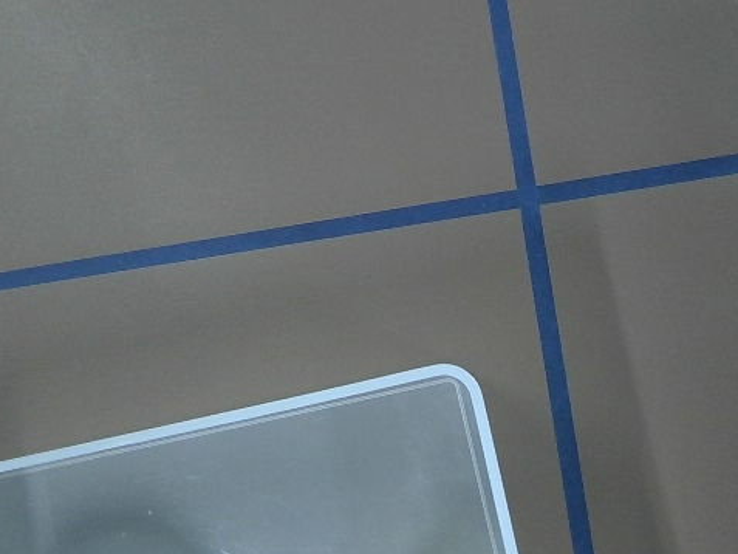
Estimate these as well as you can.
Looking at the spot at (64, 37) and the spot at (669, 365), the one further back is the spot at (64, 37).
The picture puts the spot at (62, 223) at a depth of 412 mm.
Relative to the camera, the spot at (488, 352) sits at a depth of 369 mm.
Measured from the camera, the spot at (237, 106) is 396 mm away.
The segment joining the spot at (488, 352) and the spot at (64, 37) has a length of 294 mm.
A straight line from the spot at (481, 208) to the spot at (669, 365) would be 123 mm long.
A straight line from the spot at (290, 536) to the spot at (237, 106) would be 232 mm long.
